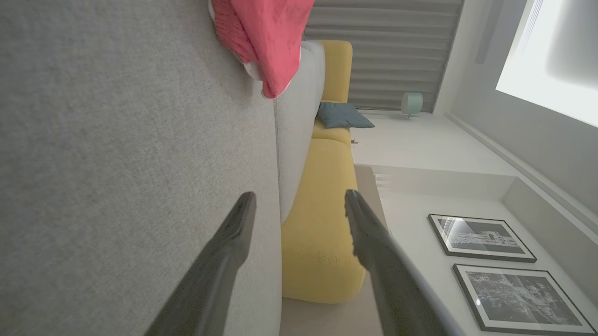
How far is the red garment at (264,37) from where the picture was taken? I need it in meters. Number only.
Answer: 0.18
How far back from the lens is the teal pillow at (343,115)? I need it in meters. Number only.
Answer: 1.99
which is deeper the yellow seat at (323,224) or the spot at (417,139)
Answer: spot at (417,139)
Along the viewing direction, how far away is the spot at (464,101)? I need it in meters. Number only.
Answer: 3.29
